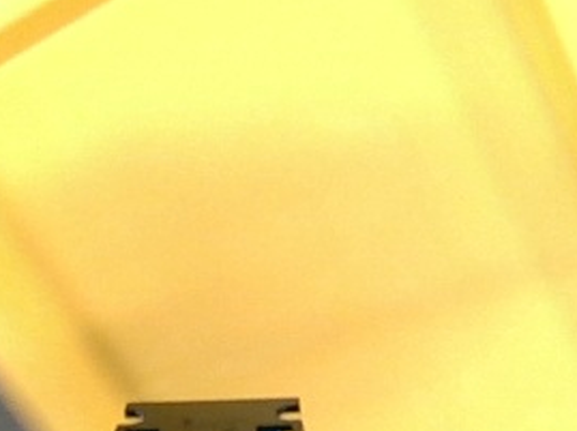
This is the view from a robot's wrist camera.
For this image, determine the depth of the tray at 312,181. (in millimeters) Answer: 335 millimeters
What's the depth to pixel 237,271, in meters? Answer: 0.350 meters
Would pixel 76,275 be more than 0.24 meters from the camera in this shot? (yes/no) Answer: yes
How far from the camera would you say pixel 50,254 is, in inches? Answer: 13.7 inches
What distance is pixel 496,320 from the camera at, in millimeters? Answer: 356 millimeters
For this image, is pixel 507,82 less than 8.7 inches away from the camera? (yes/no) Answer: no
